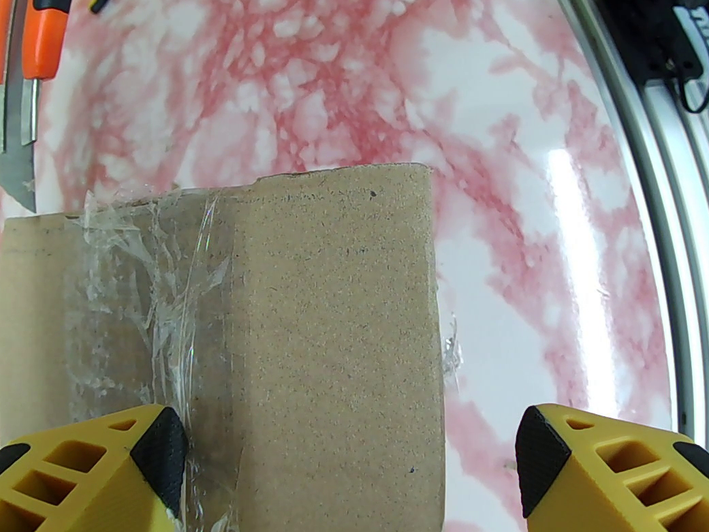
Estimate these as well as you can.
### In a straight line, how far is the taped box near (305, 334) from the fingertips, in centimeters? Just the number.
2.0

